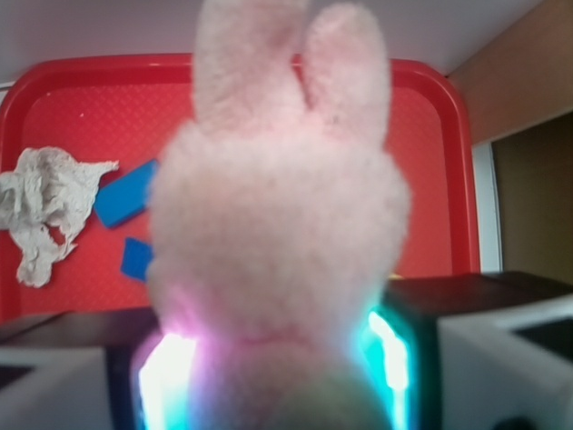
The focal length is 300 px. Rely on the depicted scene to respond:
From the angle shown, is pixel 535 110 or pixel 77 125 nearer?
pixel 535 110

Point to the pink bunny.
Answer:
[279,234]

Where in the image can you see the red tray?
(432, 180)

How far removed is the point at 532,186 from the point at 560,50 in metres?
0.114

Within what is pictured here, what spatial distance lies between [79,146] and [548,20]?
1.162ft

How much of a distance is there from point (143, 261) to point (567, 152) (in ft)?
1.070

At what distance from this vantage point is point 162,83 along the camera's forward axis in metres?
0.250

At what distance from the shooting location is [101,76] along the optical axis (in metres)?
0.238

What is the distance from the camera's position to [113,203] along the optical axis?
0.729 ft

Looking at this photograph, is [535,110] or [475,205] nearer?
[535,110]

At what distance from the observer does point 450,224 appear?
0.265 meters

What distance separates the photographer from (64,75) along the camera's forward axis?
23.2 cm

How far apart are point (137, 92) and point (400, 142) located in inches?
9.11

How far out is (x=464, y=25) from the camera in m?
0.212

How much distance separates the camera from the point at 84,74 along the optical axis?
23.4 cm

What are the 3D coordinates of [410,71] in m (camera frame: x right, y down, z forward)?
(0.108, -0.125, 0.260)

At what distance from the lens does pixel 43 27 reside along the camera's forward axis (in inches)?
7.66

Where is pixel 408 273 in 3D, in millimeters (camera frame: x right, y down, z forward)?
(104, 50, 258)

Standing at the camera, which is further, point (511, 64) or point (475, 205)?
point (475, 205)
